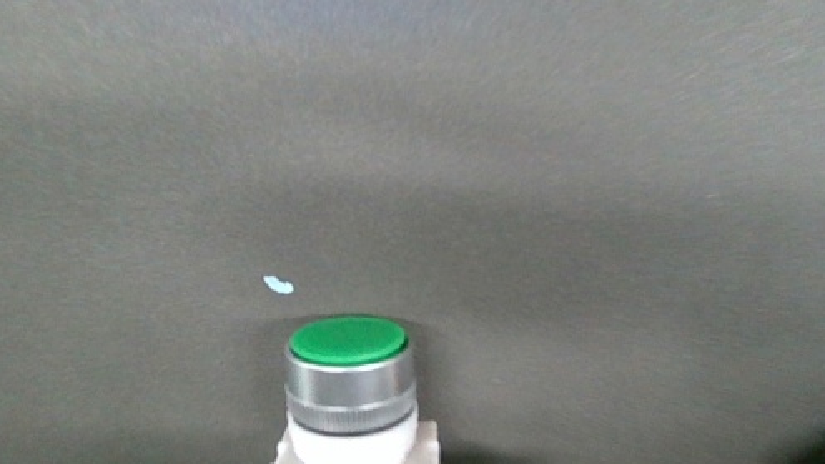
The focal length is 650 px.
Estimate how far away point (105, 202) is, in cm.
13.9
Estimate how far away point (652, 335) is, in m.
0.152
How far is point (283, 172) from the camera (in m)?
0.138
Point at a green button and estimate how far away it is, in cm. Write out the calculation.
Position in the image: (345, 340)
Opposite edges: (290, 340), (406, 340)
Apparent span = 406 - 290 = 116 px
Real span ≈ 2.4 cm
Depth = focal length * real span / apparent span = 650 * 2.4 / 116 = 13.4 cm
